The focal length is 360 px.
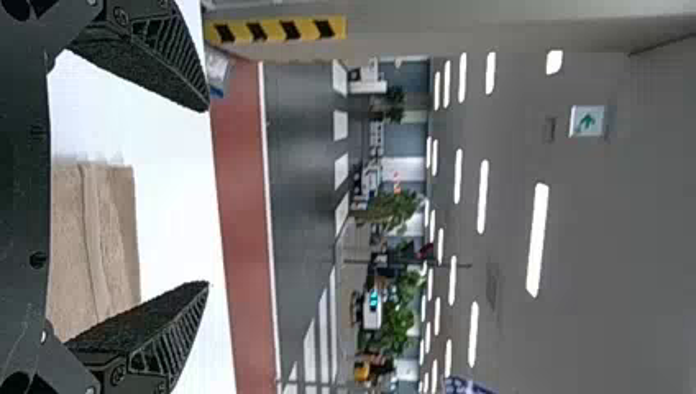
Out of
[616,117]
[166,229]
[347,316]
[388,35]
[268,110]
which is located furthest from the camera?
[347,316]

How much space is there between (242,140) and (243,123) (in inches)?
5.05

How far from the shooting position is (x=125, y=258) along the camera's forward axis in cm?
32.2

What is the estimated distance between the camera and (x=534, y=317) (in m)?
4.061

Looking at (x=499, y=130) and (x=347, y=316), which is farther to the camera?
(x=347, y=316)

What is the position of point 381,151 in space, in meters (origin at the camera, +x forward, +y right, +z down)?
(14.603, 1.371, -1.788)

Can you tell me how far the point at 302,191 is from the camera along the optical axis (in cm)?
440.7

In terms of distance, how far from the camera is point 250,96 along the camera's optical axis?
2823 mm

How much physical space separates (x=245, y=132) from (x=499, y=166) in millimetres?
4135

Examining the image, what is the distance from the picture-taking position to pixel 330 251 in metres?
6.462

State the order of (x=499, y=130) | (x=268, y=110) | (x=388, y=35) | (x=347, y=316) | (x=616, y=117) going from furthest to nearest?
1. (x=347, y=316)
2. (x=499, y=130)
3. (x=268, y=110)
4. (x=616, y=117)
5. (x=388, y=35)

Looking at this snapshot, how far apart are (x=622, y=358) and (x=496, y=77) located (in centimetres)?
441.4

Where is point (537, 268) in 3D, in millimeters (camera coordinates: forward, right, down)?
(3945, 2114, 815)

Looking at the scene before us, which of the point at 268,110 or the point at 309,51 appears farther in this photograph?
the point at 268,110

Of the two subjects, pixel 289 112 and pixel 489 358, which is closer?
pixel 289 112

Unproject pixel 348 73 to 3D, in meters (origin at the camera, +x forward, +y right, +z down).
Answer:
(8.965, 0.016, -3.092)

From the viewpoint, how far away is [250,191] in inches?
114.09

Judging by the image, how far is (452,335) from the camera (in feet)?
28.859

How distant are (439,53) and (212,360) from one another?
241.6 centimetres

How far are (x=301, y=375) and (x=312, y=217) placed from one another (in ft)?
6.620

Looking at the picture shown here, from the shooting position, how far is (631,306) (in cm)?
241.2

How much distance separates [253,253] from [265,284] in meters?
0.427

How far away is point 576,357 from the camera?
3.105 m
